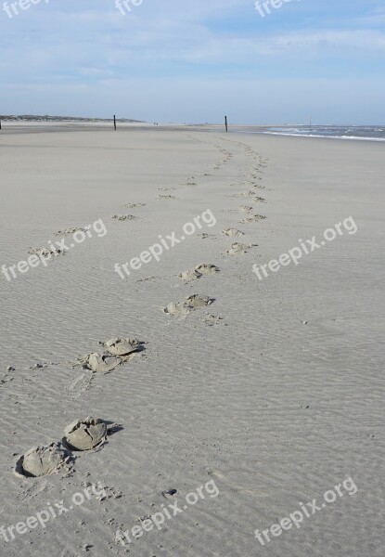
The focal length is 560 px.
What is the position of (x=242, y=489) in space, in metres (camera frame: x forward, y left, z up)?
(2.34, -0.21, -0.89)

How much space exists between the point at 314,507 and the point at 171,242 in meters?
4.65

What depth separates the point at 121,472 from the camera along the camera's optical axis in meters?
2.44

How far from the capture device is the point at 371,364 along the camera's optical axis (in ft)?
11.3

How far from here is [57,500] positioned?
2.27 metres

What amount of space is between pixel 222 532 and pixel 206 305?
252 cm

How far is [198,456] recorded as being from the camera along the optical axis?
255cm

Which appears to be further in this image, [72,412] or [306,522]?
[72,412]

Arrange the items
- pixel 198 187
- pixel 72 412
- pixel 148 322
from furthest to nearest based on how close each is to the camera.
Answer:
pixel 198 187 > pixel 148 322 > pixel 72 412

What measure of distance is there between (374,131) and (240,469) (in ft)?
196

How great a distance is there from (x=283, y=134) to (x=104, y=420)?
45848 millimetres

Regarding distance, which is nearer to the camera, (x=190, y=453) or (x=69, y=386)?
(x=190, y=453)

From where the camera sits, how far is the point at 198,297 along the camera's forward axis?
460 cm

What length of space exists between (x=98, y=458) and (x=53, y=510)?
0.36 metres

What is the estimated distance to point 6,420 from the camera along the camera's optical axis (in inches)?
112

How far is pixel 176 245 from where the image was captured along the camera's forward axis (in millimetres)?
6547

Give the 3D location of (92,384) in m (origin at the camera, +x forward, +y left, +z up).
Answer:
(3.22, 0.58, -0.61)

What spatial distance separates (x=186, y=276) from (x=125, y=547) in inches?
134

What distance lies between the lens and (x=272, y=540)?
2.11 metres

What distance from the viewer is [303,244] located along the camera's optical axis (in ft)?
21.5

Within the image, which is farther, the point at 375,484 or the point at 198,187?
the point at 198,187

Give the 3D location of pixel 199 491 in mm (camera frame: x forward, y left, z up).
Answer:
(2338, -31, -895)

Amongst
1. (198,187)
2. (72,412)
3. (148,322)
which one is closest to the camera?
(72,412)
